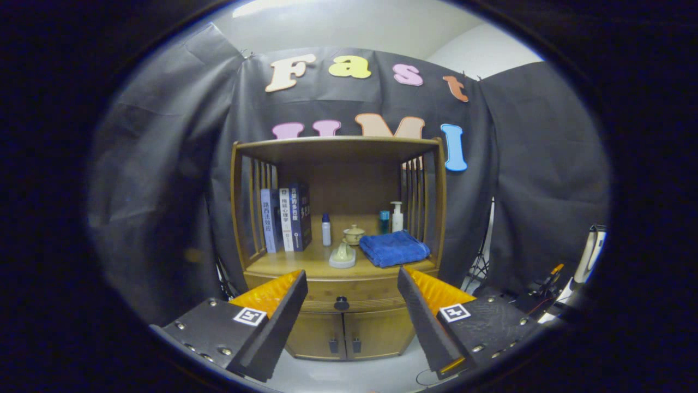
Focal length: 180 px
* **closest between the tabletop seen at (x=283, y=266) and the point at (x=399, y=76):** tabletop seen at (x=283, y=266)
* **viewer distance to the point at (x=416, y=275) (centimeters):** 12.5
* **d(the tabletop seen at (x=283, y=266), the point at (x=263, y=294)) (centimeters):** 42.0
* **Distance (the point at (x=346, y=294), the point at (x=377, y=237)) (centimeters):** 24.0
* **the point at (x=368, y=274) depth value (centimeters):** 42.4
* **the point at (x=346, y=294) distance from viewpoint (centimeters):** 40.9
